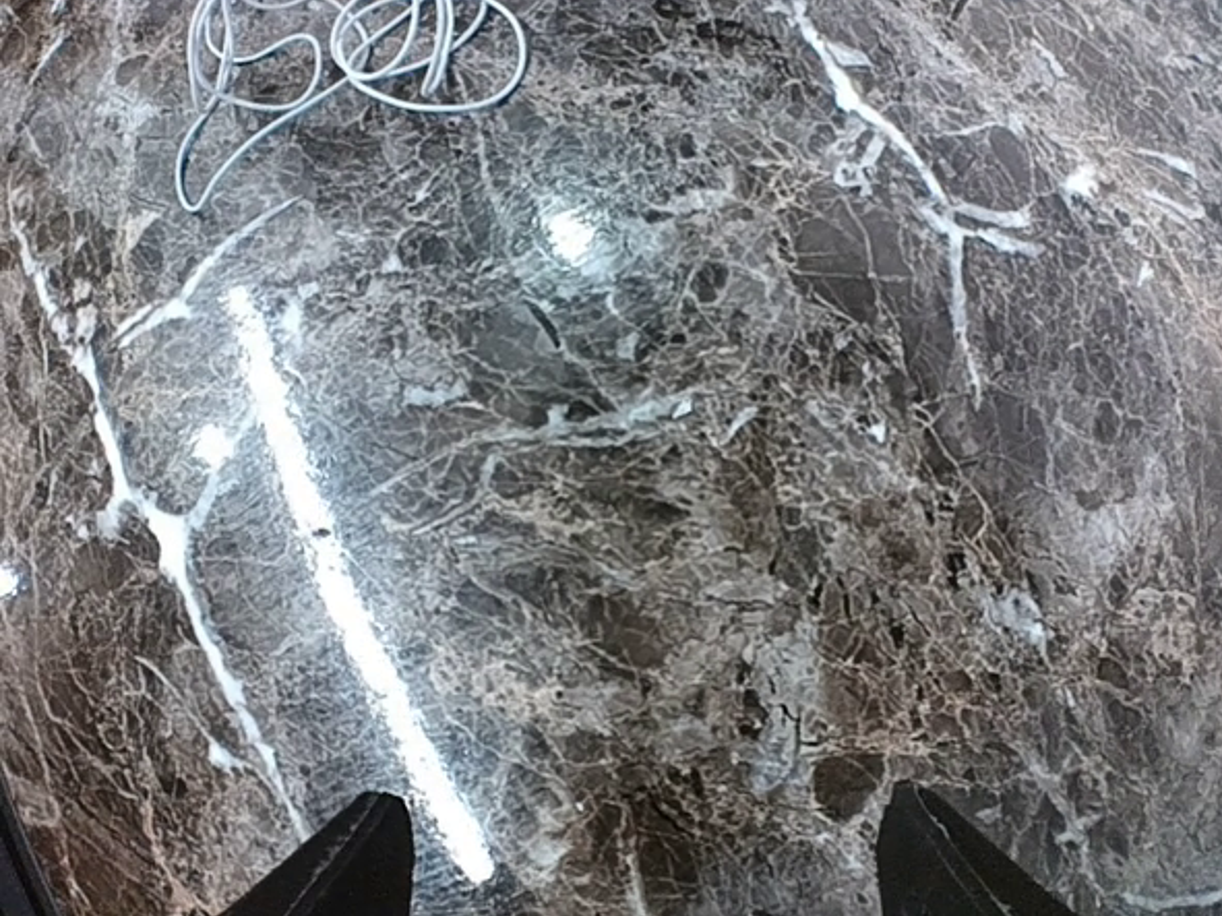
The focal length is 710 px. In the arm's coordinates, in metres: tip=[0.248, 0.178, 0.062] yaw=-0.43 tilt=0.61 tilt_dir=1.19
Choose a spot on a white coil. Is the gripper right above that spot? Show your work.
White coil: pixel (383, 17)
Where the gripper would land: (653, 755)
Gap right in the image: about -0.084 m
Gap up in the image: about 0.209 m
Image right, in the arm's axes = (cos(yaw), sin(yaw)) = (cos(-0.43), sin(-0.43)) = (0.909, -0.417)
Image up, in the arm's axes = (-sin(yaw), cos(yaw)) = (0.417, 0.909)
Move = gap right * image right + gap up * image up = -0.084 * (0.909, -0.417) + 0.209 * (0.417, 0.909) = (0.011, 0.225) m
New position = tip + move = (0.248, 0.178) + (0.011, 0.225) = (0.259, 0.403) m
Distance to move = sqrt(0.011^2 + 0.225^2) = 0.225 m
Lined up (within 0.02 m)? 0.225 >= 0.02, so no
